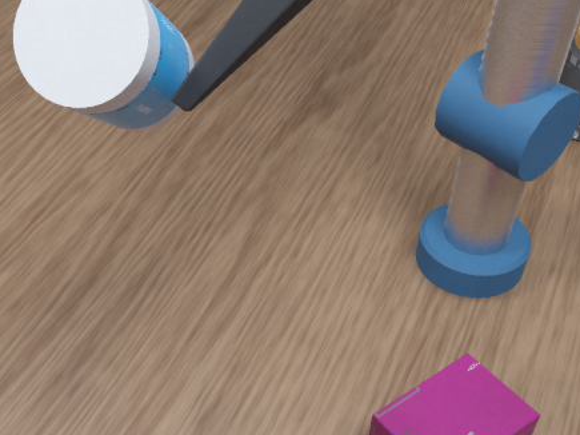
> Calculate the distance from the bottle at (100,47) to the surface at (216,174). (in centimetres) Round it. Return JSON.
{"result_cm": 52}
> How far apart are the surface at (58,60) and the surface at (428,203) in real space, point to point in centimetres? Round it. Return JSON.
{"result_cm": 54}
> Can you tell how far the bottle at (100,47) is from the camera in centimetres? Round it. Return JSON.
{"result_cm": 28}
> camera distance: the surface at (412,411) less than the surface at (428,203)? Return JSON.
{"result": true}
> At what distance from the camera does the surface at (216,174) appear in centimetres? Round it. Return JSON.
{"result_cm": 80}
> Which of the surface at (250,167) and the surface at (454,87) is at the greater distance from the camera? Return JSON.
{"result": "surface at (250,167)"}
